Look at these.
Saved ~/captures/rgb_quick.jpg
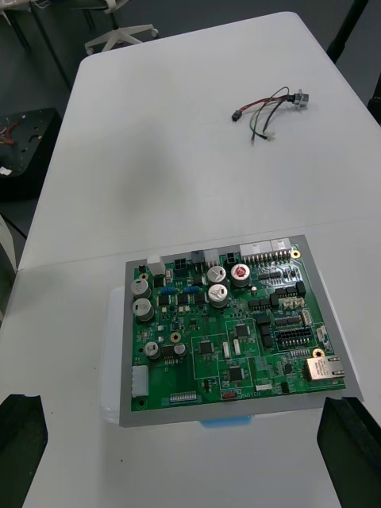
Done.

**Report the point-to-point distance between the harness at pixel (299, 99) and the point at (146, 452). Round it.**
72 centimeters

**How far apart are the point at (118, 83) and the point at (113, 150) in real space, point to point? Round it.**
33 centimeters

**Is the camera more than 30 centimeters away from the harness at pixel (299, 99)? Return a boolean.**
true

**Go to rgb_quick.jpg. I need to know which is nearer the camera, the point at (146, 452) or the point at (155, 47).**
the point at (146, 452)

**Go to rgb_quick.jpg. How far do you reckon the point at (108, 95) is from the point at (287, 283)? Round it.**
81 centimeters

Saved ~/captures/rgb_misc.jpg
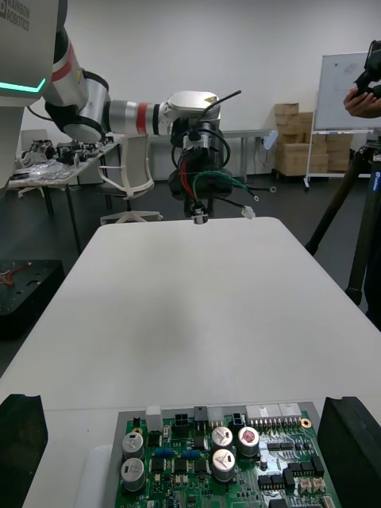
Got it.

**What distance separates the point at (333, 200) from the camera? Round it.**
116 centimeters

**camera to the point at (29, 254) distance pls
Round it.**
278 centimeters

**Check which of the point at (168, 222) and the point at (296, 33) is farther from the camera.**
the point at (296, 33)

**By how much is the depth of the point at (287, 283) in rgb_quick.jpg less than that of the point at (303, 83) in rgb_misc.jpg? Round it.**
413 centimeters

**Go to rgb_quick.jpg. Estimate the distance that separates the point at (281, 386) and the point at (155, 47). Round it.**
110 centimeters

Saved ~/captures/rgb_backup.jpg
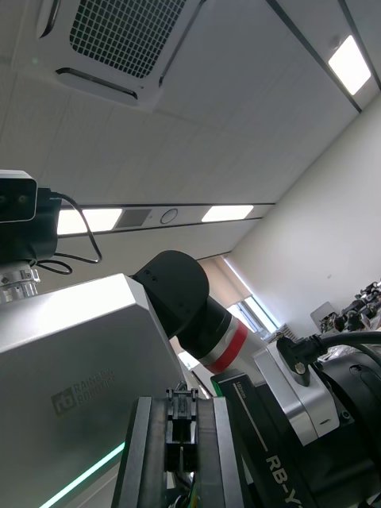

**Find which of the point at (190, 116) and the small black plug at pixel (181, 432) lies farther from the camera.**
the point at (190, 116)

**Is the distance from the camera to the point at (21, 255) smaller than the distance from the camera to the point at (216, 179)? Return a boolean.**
true

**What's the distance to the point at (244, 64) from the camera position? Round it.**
230 centimeters

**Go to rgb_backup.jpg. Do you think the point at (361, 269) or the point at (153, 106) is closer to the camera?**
the point at (153, 106)

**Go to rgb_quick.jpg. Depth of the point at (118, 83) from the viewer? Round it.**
90 centimeters

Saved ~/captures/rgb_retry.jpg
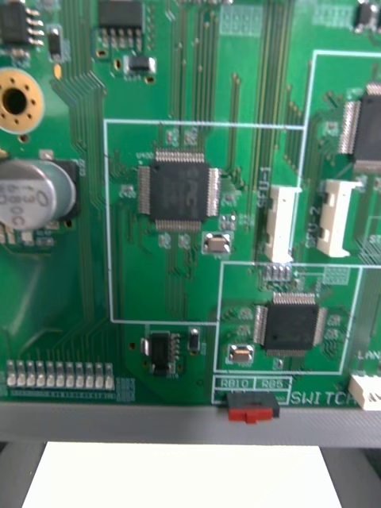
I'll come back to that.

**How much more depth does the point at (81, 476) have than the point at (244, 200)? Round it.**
20 centimeters

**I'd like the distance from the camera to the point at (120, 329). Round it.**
6 centimeters

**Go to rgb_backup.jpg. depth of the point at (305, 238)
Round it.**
477 centimeters

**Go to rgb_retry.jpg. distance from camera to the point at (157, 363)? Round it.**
6 centimeters

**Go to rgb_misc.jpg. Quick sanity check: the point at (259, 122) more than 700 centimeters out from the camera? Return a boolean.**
false

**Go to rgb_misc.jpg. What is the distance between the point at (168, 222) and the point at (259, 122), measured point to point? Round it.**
402 centimeters

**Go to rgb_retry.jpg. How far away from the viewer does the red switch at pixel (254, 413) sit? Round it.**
6 centimeters

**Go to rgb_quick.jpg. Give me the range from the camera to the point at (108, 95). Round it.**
87 centimeters

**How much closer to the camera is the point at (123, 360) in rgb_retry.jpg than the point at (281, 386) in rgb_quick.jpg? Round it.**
19 centimeters

